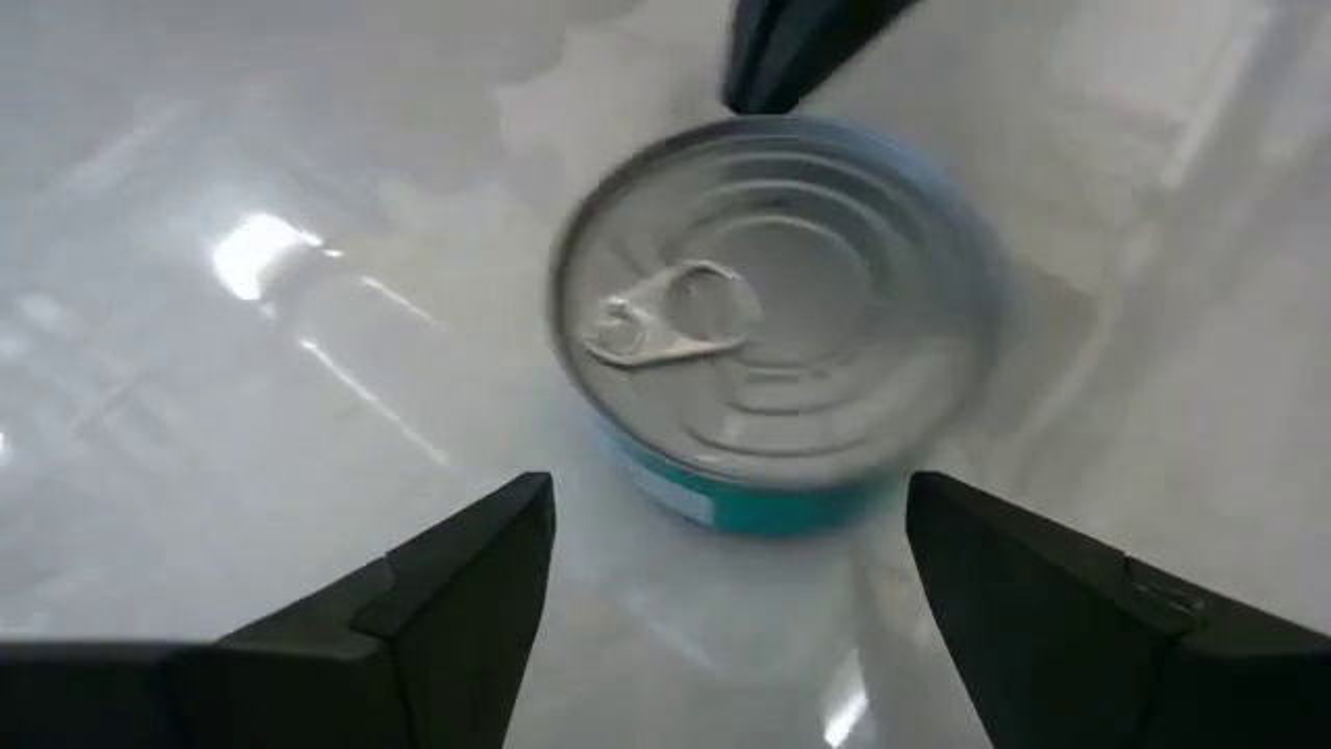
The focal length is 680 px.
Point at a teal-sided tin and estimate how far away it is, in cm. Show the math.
Location: (778, 271)
Endpoints: (649, 148), (902, 471)
Size in the image = √((902 - 649)² + (471 - 148)²) = 410 px
Real size ≈ 8.2 cm
Depth = focal length · real size / size in the image = 680 · 8.2 / 410 = 13.6 cm
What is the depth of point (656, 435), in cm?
11.6
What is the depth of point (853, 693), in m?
0.123
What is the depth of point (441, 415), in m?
0.158
